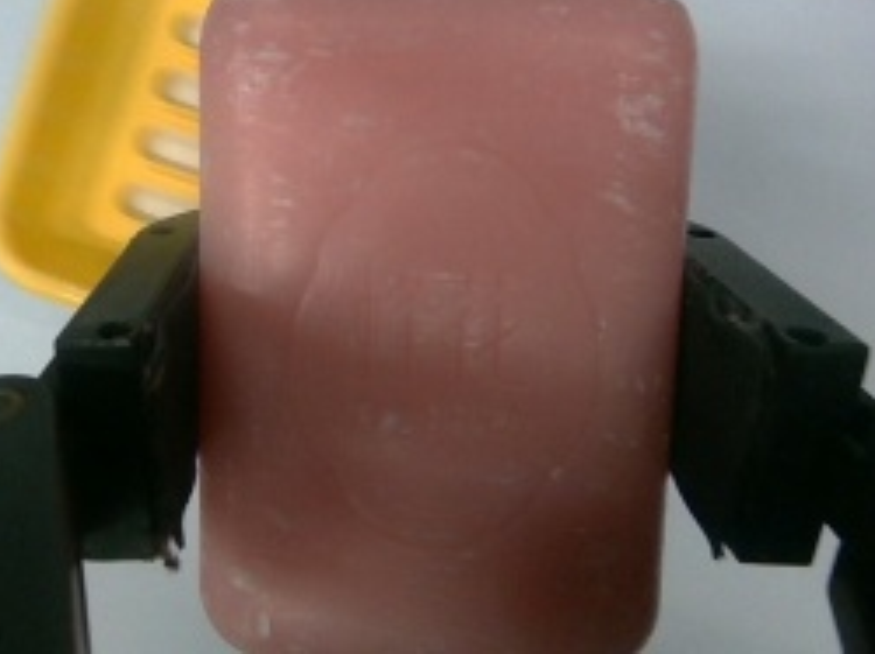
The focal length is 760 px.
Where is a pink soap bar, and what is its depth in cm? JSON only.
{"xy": [446, 117], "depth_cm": 6.9}
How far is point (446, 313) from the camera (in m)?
0.070
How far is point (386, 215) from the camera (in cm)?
6.9
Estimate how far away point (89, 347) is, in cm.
6.5
